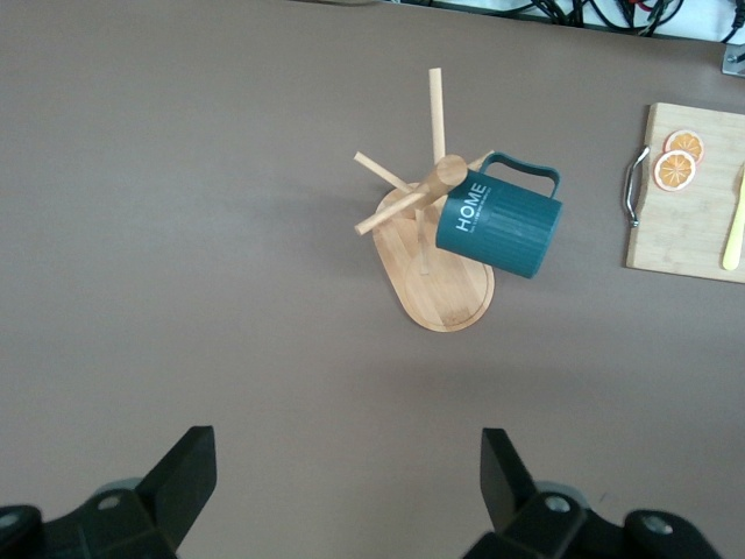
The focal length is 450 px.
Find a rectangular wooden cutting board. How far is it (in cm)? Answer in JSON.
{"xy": [679, 238], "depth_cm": 65.0}
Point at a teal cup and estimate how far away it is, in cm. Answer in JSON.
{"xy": [497, 224], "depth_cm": 39.5}
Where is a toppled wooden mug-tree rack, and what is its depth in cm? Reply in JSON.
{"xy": [444, 288], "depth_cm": 64.0}
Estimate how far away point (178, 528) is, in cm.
12.3
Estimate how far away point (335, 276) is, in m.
0.641
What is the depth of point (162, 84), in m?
0.613
